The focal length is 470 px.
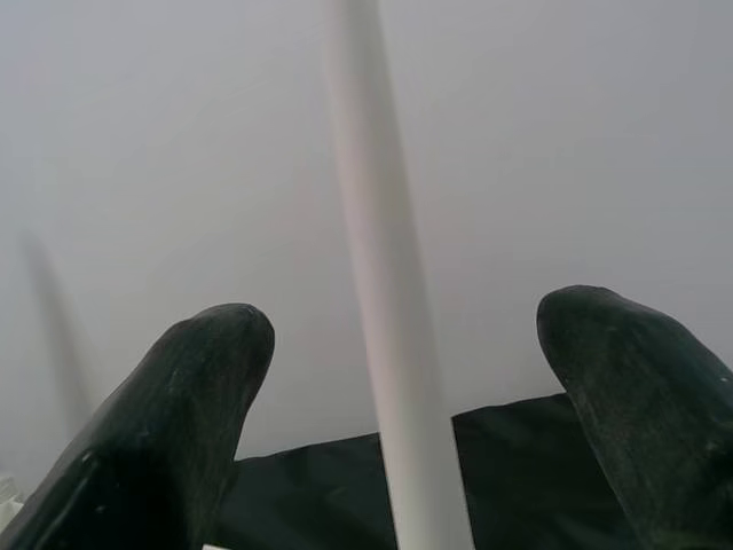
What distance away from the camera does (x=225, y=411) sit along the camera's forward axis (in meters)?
0.077

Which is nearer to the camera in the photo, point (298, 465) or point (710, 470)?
point (710, 470)

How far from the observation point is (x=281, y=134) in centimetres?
50.9

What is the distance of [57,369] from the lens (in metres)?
0.564

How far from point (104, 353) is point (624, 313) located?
61.1cm

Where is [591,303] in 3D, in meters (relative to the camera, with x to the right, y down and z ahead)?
(0.042, 0.006, 0.085)

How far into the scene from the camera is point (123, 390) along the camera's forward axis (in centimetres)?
6.3

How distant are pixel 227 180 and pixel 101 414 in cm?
50.0

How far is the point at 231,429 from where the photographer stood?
0.080m

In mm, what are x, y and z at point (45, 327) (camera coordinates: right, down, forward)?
(-393, 72, 562)

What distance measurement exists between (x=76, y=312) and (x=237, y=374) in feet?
1.904

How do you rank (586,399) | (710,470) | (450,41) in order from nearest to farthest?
(710,470), (586,399), (450,41)

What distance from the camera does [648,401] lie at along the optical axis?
0.217ft

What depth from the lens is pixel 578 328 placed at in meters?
0.085

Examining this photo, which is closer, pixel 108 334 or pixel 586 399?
pixel 586 399

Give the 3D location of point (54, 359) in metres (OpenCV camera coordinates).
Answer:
(-0.383, 0.112, 0.563)

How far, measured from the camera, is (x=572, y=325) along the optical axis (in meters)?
0.088

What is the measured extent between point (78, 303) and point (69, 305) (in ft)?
0.039

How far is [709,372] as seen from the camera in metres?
0.062

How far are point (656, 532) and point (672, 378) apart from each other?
0.023 m

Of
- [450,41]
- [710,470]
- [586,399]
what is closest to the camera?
[710,470]

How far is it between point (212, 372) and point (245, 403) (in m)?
0.020

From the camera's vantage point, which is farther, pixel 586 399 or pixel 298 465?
pixel 298 465
